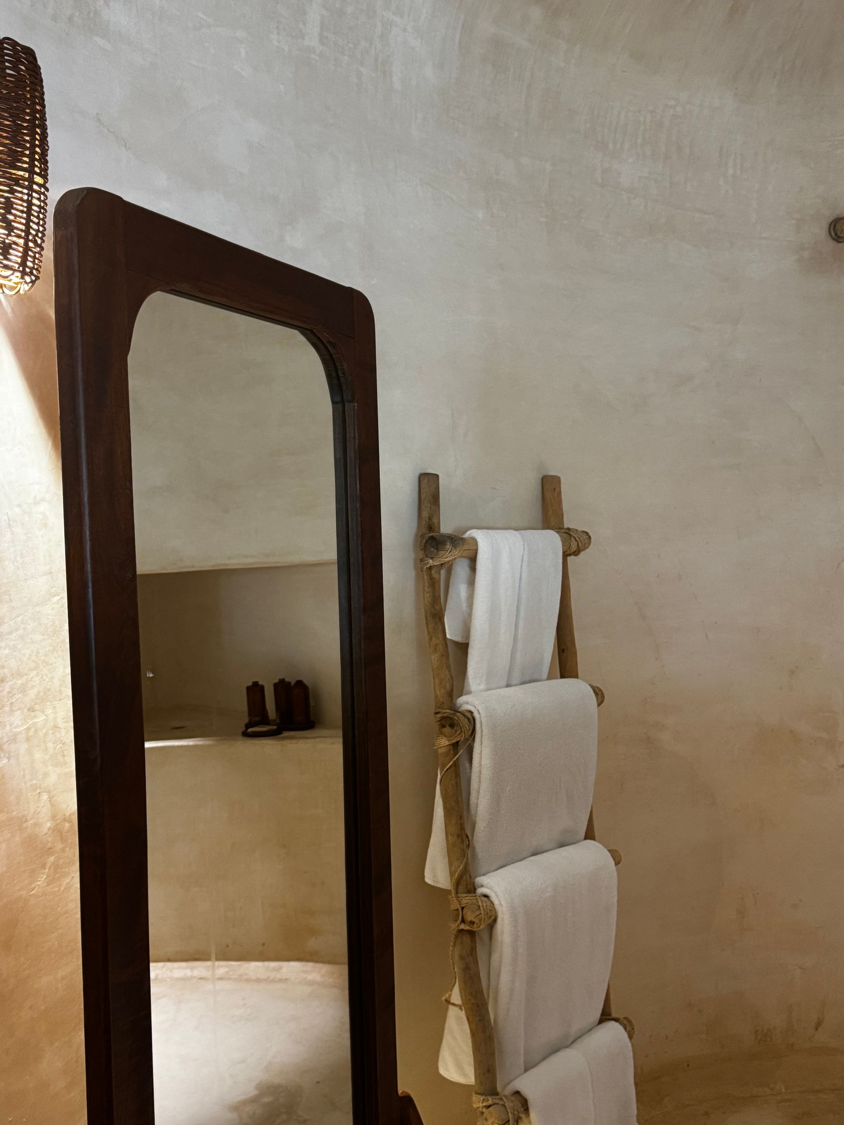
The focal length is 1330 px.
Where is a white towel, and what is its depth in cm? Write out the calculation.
Location: (541, 957)
Endpoints: (499, 1081), (589, 840)
Size in the image = √((589 − 499)² + (1081 − 840)²) = 257 px
True size ≈ 48.0 cm
Depth = focal length × true size / size in the image = 1330 × 48.0 / 257 = 248.4 cm
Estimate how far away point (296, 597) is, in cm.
219.4
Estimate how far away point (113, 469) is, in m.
1.864
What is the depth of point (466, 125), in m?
2.736
